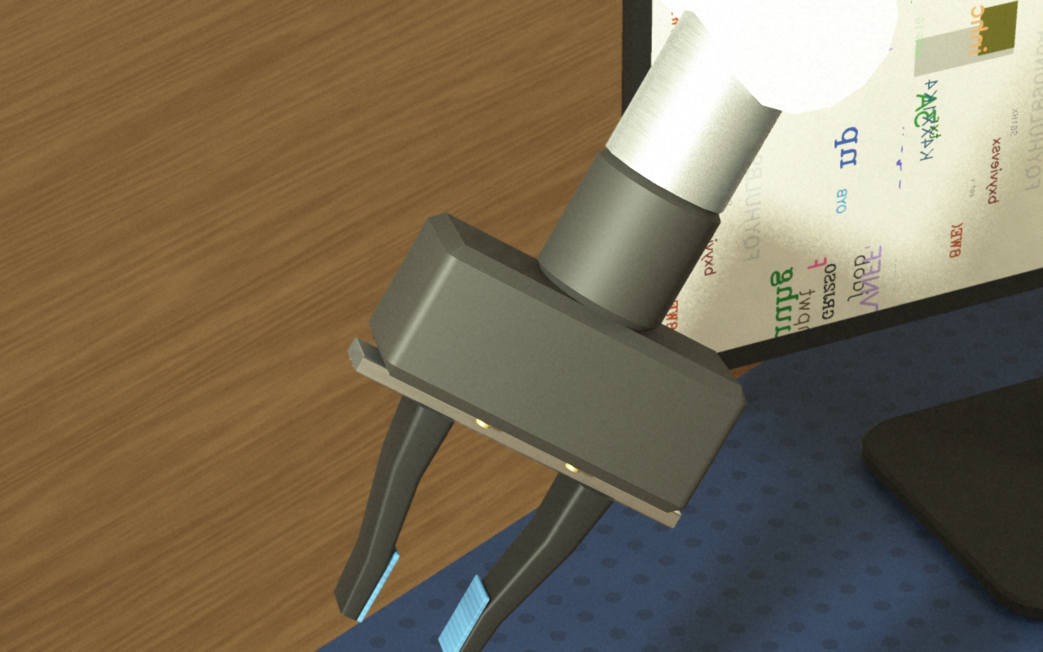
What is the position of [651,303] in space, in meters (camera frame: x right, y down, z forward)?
(0.042, -0.007, 1.089)

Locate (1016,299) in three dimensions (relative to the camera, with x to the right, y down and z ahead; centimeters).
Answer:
(26.1, -1.4, 178.8)

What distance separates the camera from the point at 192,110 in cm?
394.3

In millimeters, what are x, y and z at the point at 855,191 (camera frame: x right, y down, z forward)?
(145, -58, 1477)

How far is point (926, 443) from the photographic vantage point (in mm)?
1656

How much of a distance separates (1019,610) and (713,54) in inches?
21.74

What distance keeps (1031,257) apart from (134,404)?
1.98 meters

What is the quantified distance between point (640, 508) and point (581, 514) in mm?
20

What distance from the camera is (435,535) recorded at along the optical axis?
3222 millimetres

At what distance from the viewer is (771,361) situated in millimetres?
1739

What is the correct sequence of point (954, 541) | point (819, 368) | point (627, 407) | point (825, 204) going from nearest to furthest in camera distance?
point (627, 407) → point (825, 204) → point (954, 541) → point (819, 368)

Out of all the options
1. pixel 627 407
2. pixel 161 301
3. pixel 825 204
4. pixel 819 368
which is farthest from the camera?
pixel 161 301

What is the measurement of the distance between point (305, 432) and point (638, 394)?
7.524 ft

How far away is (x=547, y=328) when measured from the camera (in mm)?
1082

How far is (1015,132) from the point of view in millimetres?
1500

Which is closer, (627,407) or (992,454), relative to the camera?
(627,407)

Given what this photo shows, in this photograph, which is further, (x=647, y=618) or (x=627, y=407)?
(x=647, y=618)

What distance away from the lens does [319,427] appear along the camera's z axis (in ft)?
11.09

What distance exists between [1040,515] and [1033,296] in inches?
8.49

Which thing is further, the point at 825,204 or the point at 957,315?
the point at 957,315

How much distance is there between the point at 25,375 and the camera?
11.366 feet

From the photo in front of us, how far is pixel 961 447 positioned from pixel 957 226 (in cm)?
17.6

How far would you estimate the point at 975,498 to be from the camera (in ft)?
5.30
